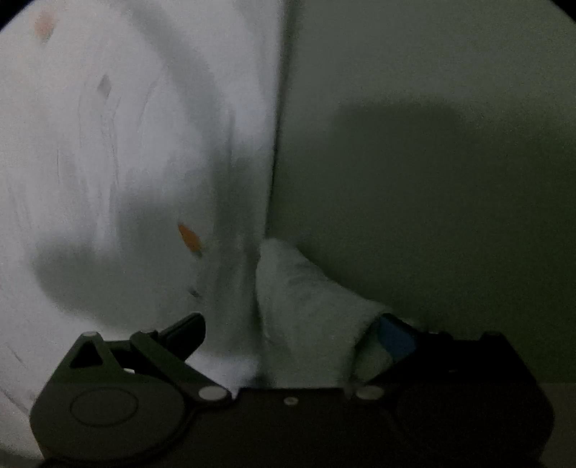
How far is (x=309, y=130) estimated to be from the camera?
0.290 meters

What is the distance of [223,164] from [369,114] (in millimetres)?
267

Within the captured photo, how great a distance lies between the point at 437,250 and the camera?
0.138 metres

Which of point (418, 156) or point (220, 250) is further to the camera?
point (220, 250)

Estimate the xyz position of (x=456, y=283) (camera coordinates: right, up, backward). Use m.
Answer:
(0.088, -0.020, -0.125)

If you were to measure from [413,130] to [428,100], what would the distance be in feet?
0.075

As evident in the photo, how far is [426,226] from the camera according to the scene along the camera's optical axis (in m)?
0.146

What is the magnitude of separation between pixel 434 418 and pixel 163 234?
45.7 centimetres

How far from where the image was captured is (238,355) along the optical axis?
2.282 ft

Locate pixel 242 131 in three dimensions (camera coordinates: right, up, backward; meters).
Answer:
(-0.078, 0.174, -0.370)

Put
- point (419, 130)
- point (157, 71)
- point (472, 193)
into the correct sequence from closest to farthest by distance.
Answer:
point (472, 193), point (419, 130), point (157, 71)

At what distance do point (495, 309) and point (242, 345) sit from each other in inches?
26.07

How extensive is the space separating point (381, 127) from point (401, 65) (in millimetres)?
50

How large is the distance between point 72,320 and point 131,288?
238mm

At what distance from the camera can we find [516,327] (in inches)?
3.47

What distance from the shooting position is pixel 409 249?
16.1 centimetres

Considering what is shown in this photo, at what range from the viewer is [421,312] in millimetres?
152

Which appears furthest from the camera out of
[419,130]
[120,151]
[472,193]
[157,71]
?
[120,151]

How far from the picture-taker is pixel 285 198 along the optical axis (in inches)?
15.00

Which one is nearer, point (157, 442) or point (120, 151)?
point (157, 442)

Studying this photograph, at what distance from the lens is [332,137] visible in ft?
0.796

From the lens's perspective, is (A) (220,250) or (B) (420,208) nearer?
(B) (420,208)

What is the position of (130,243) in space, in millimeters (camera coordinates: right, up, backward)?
(-289, 6, -409)
